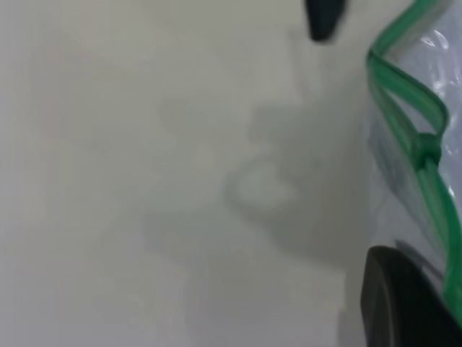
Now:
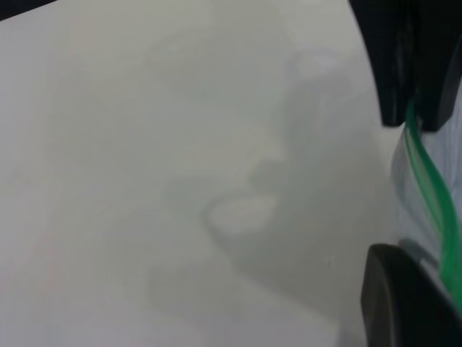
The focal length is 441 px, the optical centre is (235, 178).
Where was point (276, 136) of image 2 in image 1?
[243, 48]
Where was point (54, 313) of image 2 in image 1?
[37, 265]
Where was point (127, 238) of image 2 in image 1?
[100, 181]
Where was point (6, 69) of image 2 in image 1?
out of view
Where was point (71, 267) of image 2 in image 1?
[46, 217]
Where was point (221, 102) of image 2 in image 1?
[179, 18]
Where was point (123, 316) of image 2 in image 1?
[107, 259]
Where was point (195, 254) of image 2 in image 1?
[173, 188]
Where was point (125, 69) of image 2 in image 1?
out of view
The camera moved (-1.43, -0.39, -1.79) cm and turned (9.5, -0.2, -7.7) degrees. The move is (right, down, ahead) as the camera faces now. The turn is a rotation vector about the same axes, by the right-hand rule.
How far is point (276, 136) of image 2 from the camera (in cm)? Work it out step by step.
Match in image 1: (243, 48)
Lens distortion: small
With the camera's turn undone = (243, 48) rotated by (-9.5, 0.2, 7.7) degrees = (256, 126)
Parallax in x = 256 − 276 = -20 px
Pixels from centre = 256 − 235 = 21 px
Depth = (focal length × move right − pixels from centre × move ahead) ÷ parallax = (441 × (-1.43) − 21 × (-1.79)) ÷ (-20) = (-630.63 − (-37.59)) ÷ (-20) = -593.04 ÷ (-20) = 29.7 cm
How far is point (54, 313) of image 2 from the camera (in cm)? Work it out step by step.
Match in image 1: (37, 265)
Lens distortion: small
With the camera's turn undone = (37, 265) rotated by (-9.5, 0.2, 7.7) degrees = (15, 315)
Parallax in x = 15 − 54 = -39 px
Pixels from centre = 15 − 235 = -220 px
Depth = (focal length × move right − pixels from centre × move ahead) ÷ parallax = (441 × (-1.43) − (-220) × (-1.79)) ÷ (-39) = (-630.63 − 393.8) ÷ (-39) = -1024.43 ÷ (-39) = 26.3 cm
